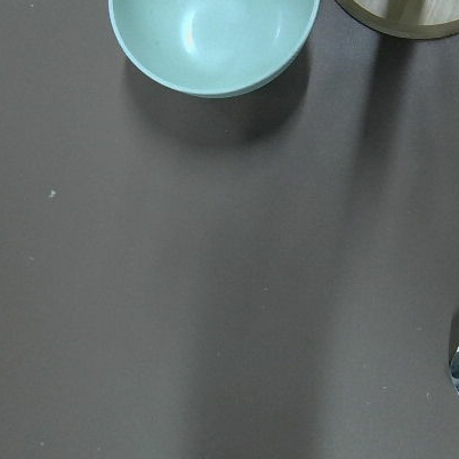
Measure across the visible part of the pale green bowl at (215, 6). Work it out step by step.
Actual size: about 13.0 cm
Edge pixels: (110, 13), (316, 13)
Size in pixels = 316 - 110 = 206 px
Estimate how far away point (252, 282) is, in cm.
36.2
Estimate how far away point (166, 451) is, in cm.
35.6
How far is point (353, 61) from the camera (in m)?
0.371
